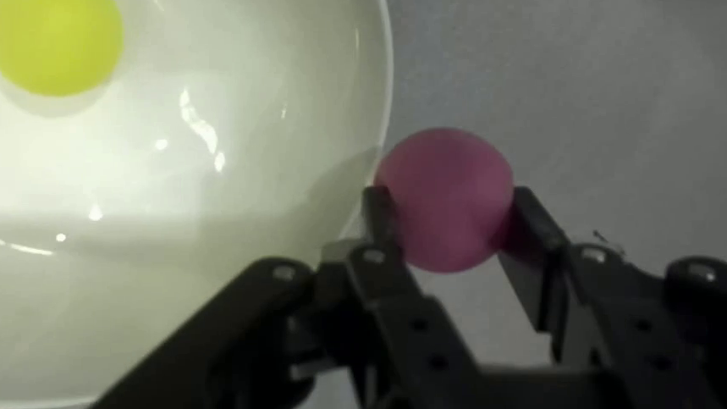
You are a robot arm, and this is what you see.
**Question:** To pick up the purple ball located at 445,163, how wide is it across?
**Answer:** 0.036 meters.

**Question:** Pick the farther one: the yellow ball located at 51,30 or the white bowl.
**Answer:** The white bowl.

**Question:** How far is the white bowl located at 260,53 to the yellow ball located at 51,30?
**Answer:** 0.072 meters.

